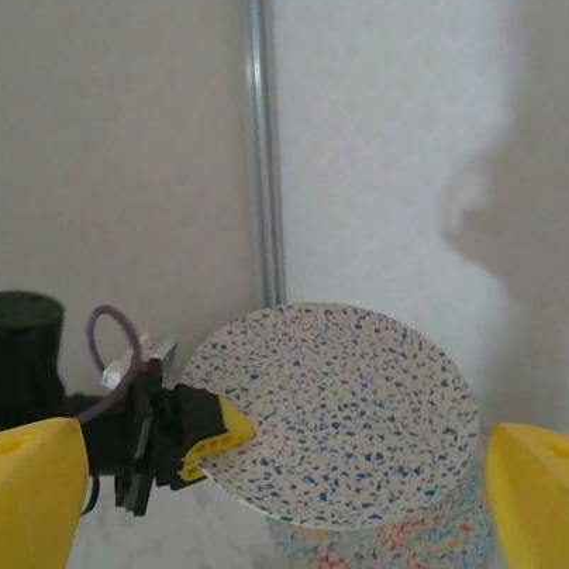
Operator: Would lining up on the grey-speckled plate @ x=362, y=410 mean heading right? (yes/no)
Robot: Yes.
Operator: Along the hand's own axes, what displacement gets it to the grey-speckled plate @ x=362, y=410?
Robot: 6.4 centimetres to the right, 25.7 centimetres down and 29.4 centimetres forward.
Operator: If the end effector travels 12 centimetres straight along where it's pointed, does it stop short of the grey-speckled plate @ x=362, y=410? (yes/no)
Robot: Yes.
